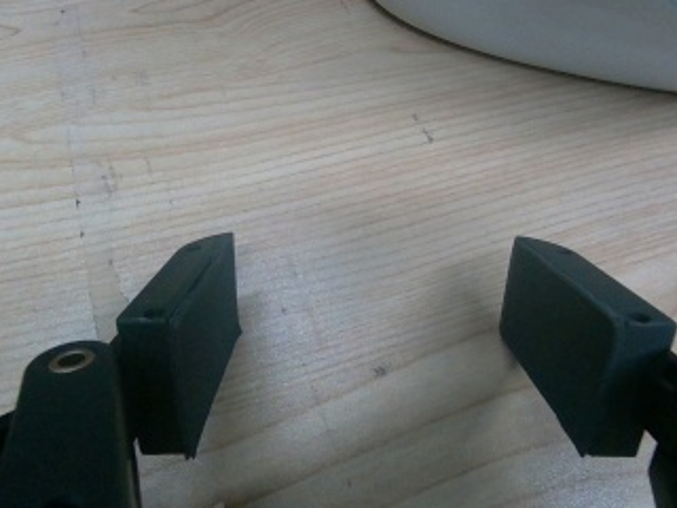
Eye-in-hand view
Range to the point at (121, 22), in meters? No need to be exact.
0.16 m.
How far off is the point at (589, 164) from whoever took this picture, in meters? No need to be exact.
0.13 m.
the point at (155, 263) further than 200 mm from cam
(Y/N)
N.
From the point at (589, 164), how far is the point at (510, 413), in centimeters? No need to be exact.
8 cm.
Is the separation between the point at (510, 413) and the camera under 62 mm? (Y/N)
N.
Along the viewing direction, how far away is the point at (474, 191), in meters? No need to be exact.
0.13 m.
